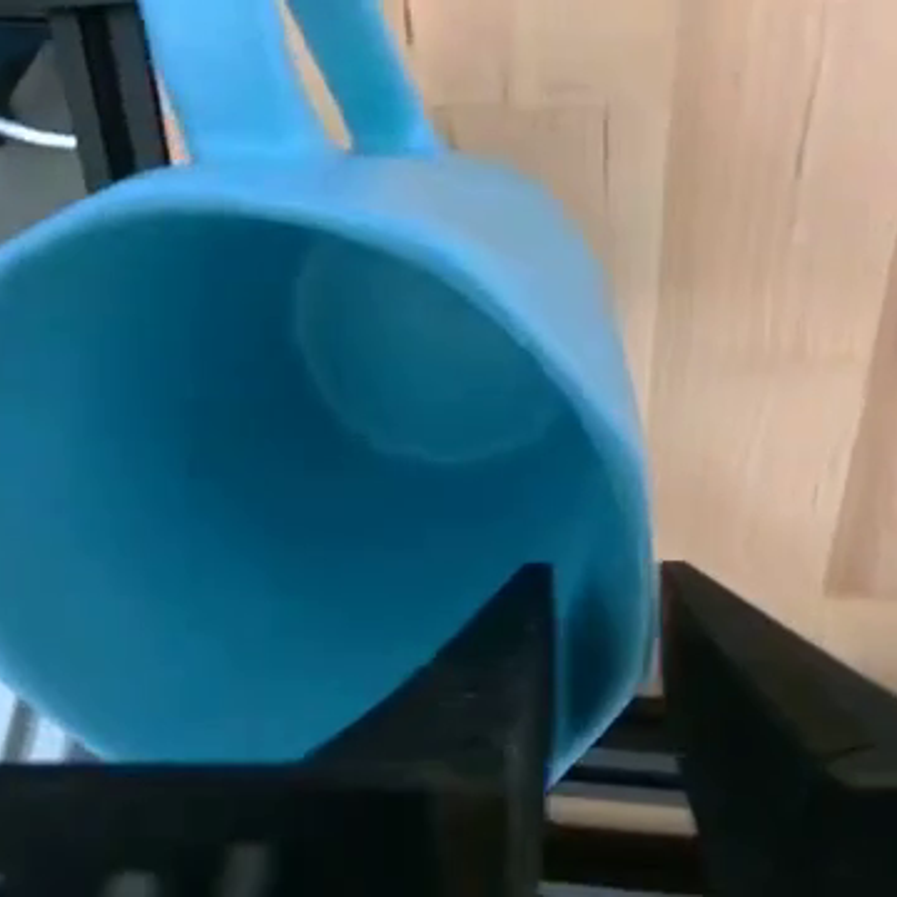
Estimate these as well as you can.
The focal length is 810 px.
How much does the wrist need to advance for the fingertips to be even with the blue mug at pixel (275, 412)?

5.1cm

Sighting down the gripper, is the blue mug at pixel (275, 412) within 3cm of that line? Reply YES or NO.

NO

